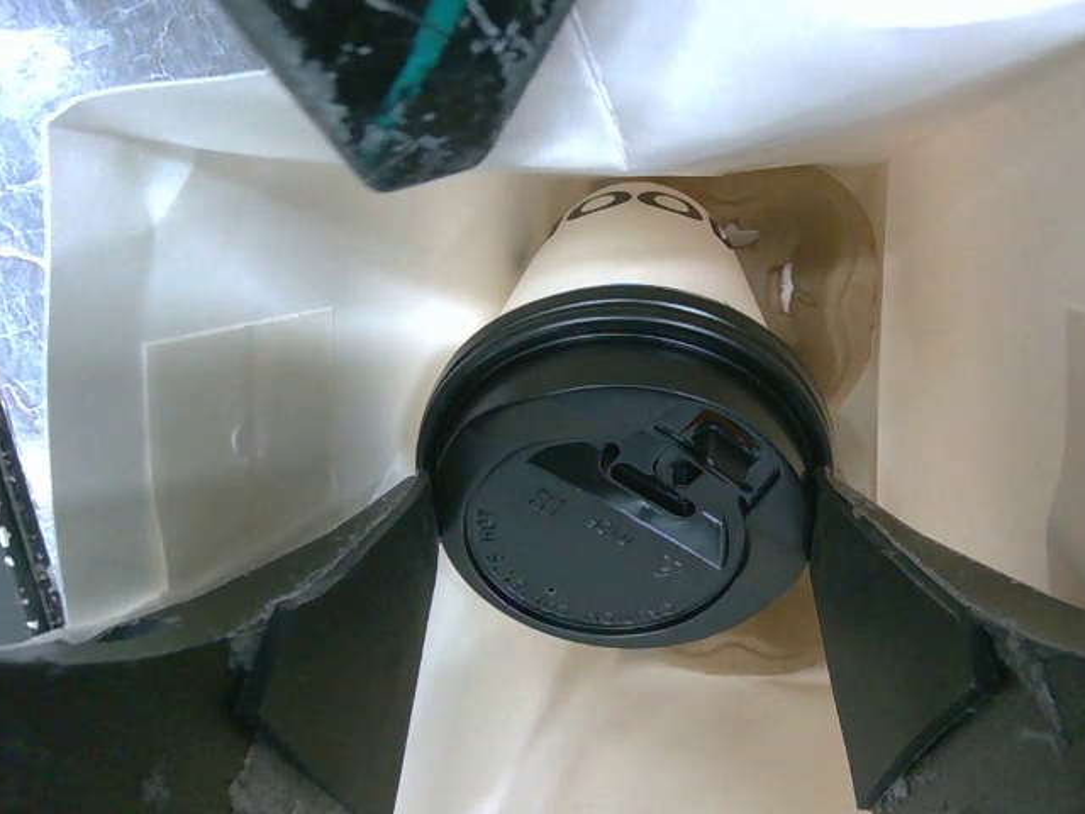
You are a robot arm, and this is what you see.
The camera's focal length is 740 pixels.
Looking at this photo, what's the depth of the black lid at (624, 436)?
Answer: 4.9in
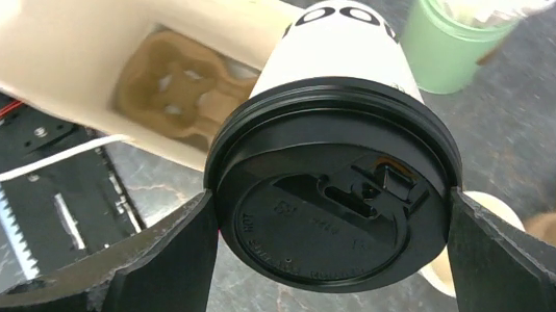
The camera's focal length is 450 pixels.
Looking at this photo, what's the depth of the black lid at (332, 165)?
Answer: 5.2in
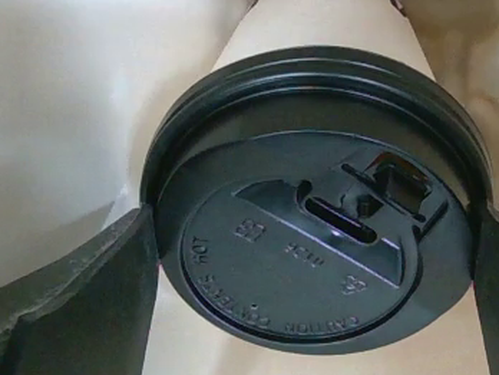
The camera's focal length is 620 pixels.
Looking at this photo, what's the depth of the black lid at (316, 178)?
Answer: 5.3in
